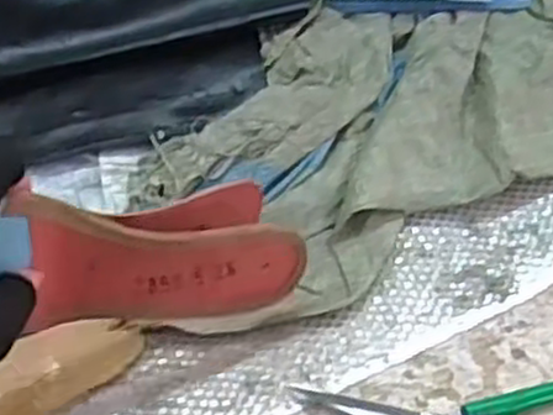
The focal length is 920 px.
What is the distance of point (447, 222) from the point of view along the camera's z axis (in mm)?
557

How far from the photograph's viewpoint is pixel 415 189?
0.546 meters

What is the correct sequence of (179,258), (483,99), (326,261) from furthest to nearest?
(483,99)
(326,261)
(179,258)

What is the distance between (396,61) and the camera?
0.610 metres

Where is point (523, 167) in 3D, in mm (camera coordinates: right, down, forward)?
(149, -24, 553)

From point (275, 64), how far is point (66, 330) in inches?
8.80

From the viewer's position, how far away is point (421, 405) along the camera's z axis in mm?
485

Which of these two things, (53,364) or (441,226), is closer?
(53,364)

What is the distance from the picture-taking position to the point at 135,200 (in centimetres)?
53.7

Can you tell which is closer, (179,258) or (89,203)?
(179,258)

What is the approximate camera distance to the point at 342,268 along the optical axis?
0.530m

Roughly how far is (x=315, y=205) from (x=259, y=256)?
0.076 m

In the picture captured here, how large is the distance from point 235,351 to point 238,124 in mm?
136

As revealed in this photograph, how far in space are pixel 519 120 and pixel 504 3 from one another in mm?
111

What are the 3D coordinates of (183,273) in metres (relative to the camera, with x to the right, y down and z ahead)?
(-0.046, 0.033, 0.467)

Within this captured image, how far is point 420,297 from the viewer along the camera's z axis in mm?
527

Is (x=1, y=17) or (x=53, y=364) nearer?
(x=53, y=364)

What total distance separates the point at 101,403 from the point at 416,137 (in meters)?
0.238

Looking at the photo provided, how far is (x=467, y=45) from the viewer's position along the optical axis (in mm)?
596

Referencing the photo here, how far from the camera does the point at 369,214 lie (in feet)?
1.779

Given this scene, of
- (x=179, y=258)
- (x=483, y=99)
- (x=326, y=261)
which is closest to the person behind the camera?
(x=179, y=258)

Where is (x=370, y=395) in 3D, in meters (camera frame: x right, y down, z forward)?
(0.049, 0.098, 0.491)
